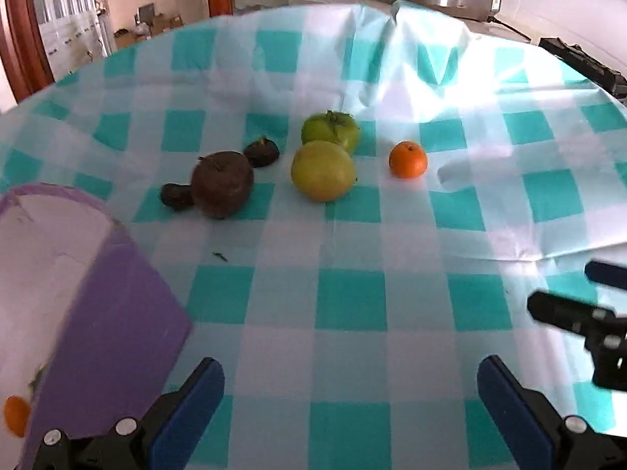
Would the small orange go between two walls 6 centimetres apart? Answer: yes
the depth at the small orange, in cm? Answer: About 31.9 centimetres from the camera.
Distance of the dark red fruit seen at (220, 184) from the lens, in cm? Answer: Roughly 25.7 centimetres.
